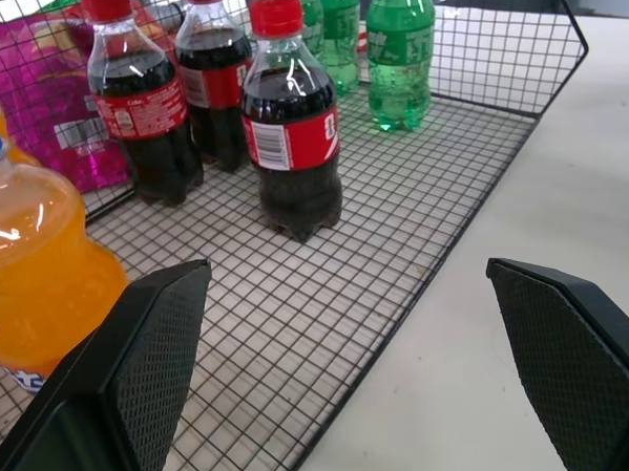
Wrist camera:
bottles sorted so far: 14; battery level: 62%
Between the spot located at column 34, row 261 and the spot at column 269, row 213, what's closest to the camera?

The spot located at column 34, row 261

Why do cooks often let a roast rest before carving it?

Resting helps the meat keep its juices instead of losing them when it is cut.

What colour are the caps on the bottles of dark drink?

Red

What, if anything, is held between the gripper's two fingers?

The gripper isn't holding anything; the space between its fingers is empty.

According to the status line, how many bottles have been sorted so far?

14 bottles

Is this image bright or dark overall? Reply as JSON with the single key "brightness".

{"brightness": "bright"}

how far apart the spot located at column 34, row 261 and the spot at column 53, row 400

11.4 centimetres

